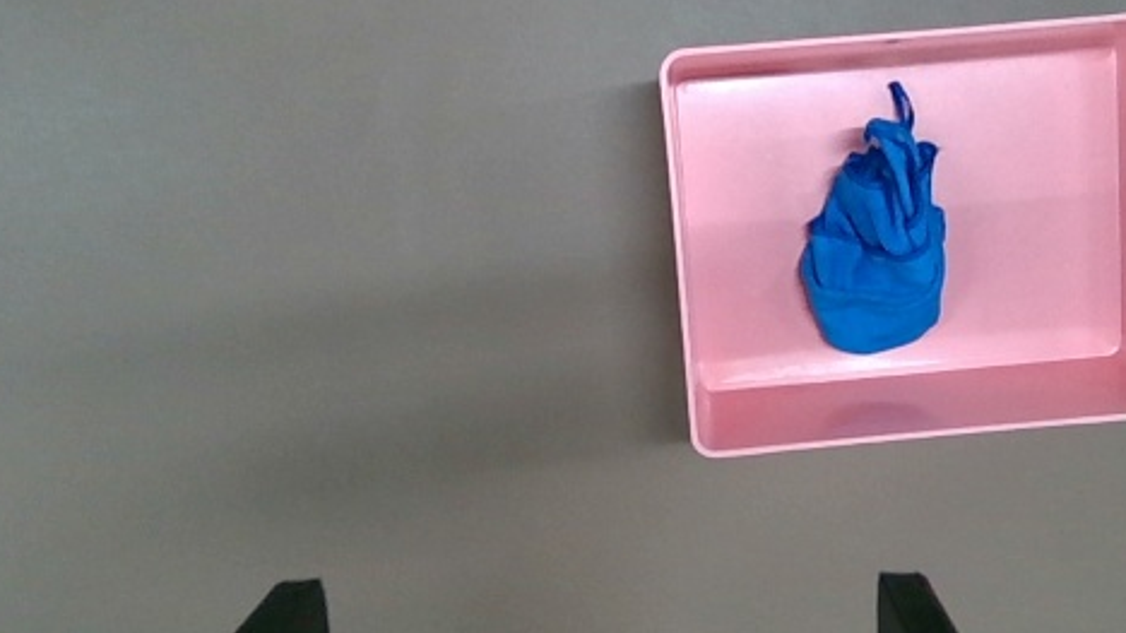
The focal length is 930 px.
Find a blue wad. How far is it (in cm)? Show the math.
Location: (869, 268)
Edge pixels: (872, 121), (872, 352)
Apparent size = 352 − 121 = 231 px
Actual size ≈ 15.6 cm
Distance from the camera = focal length × actual size ÷ apparent size = 930 × 15.6 ÷ 231 = 62.8 cm
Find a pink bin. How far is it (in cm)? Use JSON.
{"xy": [1074, 128], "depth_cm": 62.8}
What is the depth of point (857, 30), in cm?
61.7
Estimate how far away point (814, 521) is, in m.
0.667
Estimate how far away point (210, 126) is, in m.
0.619
